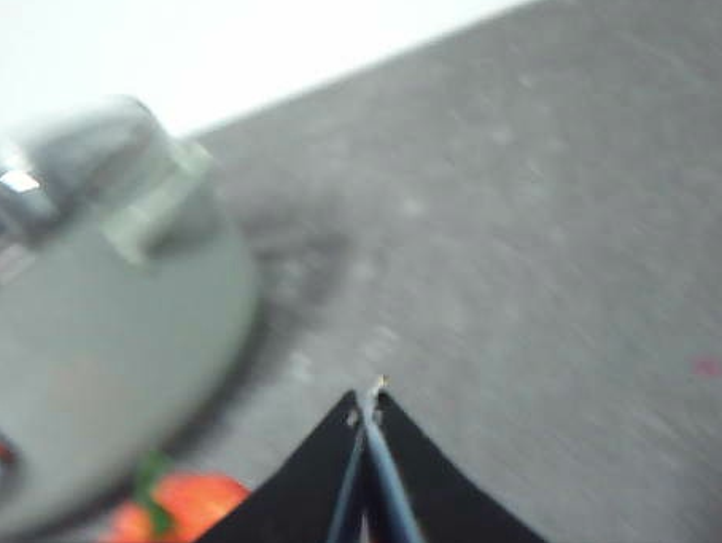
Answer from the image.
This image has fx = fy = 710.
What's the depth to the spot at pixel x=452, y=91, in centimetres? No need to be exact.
Its depth is about 62 cm.
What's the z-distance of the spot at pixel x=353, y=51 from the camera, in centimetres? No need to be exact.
Close to 77 cm.
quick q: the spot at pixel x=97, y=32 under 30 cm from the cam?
No
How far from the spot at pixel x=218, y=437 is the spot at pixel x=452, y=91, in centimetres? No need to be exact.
That's roughly 37 cm.
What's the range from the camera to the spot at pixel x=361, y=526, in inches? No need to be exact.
It's about 5 in away.
